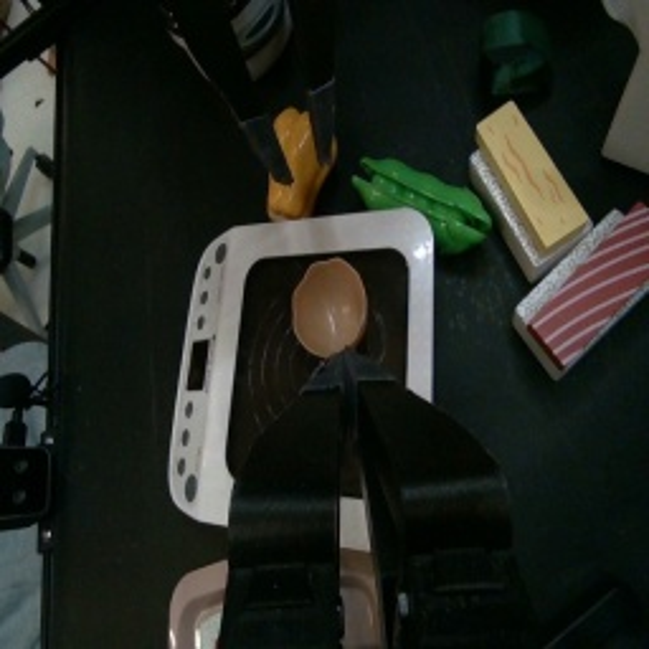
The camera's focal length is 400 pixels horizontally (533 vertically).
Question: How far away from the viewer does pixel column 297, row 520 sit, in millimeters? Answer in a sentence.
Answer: Pixel column 297, row 520 sits 71 mm from the camera.

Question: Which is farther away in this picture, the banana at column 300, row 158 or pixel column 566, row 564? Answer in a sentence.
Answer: Measured from the camera, the farther of the banana at column 300, row 158 and pixel column 566, row 564 is the banana at column 300, row 158.

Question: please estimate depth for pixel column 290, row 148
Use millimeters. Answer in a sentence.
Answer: In this image, the depth of pixel column 290, row 148 is roughly 273 mm.

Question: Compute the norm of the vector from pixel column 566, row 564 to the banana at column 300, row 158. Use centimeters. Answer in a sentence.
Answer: The segment joining pixel column 566, row 564 and the banana at column 300, row 158 has a length of 24 cm.

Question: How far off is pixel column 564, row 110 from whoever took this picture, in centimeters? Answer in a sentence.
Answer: Measured from the camera, pixel column 564, row 110 is 25 cm away.

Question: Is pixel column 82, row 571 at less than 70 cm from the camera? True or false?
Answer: True

